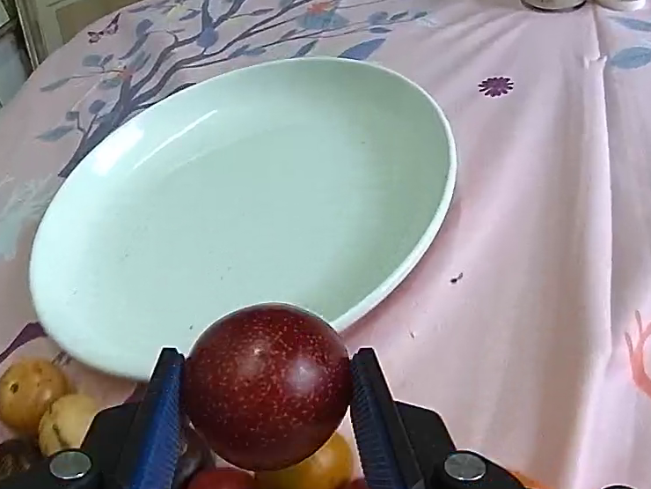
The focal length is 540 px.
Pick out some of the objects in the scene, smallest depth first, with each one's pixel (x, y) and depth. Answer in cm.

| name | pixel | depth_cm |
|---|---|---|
| dark brown wrinkled fruit | [266, 387] | 11.0 |
| white oval plate | [318, 184] | 32.0 |

